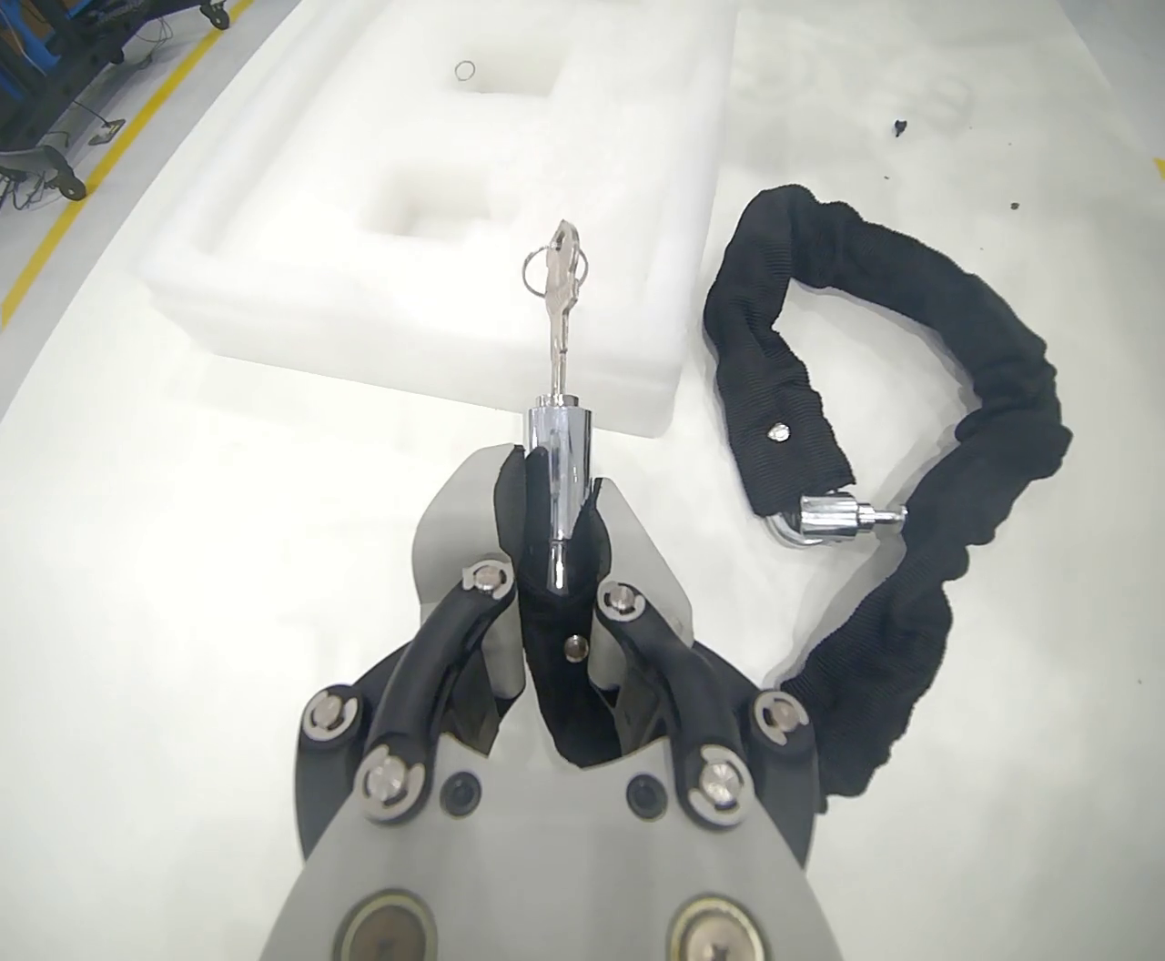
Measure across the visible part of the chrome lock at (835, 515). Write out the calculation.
True size ≈ 1.5 cm
Opposite edges: (833, 493), (839, 541)
Size in the image = √((839 − 833)² + (541 − 493)²) = 48 px
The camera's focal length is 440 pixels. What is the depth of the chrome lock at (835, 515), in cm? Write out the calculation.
Distance from the camera = focal length × true size / size in the image = 440 × 1.5 / 48 = 13.8 cm
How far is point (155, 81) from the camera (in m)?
1.429
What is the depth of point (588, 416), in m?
0.116
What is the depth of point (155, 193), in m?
0.225
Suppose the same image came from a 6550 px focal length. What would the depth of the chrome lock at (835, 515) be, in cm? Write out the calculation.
Distance from the camera = focal length × true size / size in the image = 6550 × 1.5 / 48 = 204.7 cm
